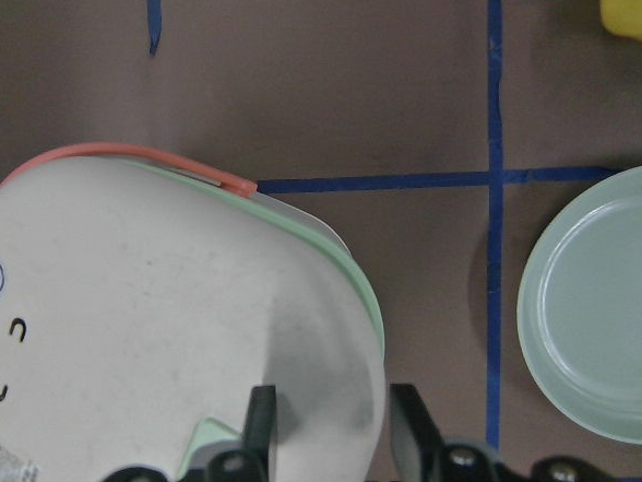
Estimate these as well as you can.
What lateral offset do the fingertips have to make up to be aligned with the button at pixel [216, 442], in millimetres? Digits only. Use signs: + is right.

-39

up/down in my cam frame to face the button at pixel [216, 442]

down

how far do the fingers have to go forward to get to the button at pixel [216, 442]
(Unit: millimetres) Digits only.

11

